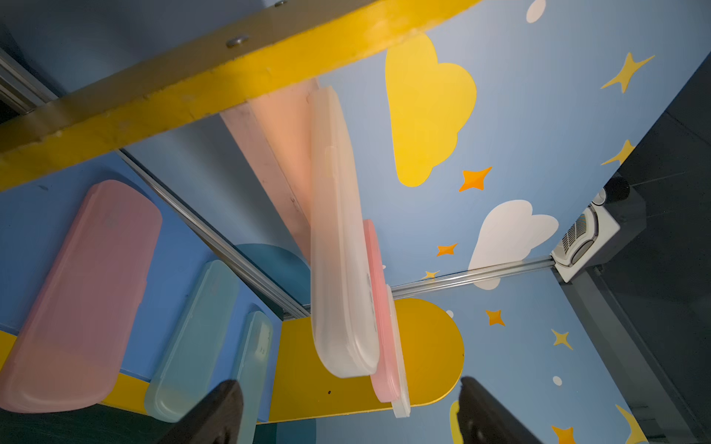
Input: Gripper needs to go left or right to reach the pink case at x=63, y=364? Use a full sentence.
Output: To reach the pink case at x=63, y=364, the hand has to go left.
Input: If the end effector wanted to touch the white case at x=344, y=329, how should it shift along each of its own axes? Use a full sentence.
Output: Along the gripper's own axes, the white case at x=344, y=329 is offset from the fingertips by 0.003 m left, 0.003 m up and 0.022 m forward.
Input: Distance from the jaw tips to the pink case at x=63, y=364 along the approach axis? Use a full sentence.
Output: The forward distance from the fingertips along the tool axis to the pink case at x=63, y=364 is 0.081 m.
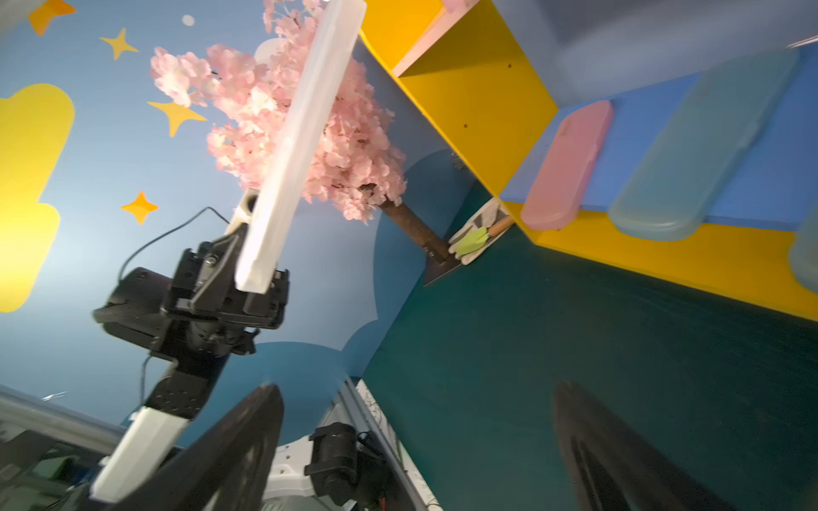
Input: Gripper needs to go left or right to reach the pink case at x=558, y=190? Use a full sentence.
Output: To reach the pink case at x=558, y=190, the hand has to go right.
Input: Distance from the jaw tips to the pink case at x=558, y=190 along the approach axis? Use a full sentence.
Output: The forward distance from the fingertips along the tool axis to the pink case at x=558, y=190 is 0.317 m.
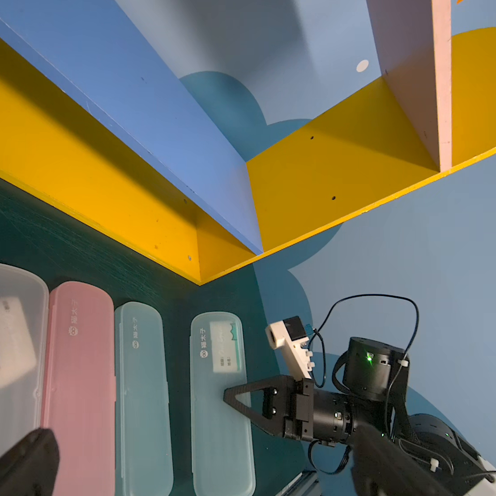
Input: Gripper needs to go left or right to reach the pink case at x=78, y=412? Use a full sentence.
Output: To reach the pink case at x=78, y=412, the hand has to go left.
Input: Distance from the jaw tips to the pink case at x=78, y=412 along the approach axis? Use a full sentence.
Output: The forward distance from the fingertips along the tool axis to the pink case at x=78, y=412 is 0.139 m.
